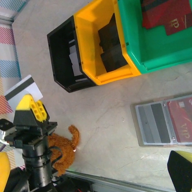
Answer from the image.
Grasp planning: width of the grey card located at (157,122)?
59mm or so.
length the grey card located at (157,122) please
Probably 89mm.
